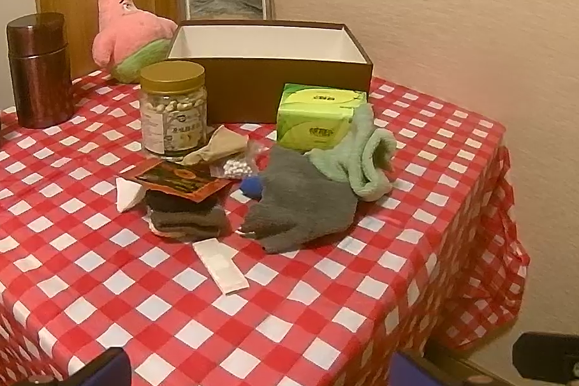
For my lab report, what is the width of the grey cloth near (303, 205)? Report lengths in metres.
0.112 metres.
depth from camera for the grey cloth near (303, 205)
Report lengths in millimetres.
568 millimetres.
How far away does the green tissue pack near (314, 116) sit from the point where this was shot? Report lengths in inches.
26.4 inches.
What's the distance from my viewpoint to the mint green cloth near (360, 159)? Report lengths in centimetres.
58.1 centimetres.
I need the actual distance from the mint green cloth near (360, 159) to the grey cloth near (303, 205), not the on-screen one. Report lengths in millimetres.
96 millimetres.
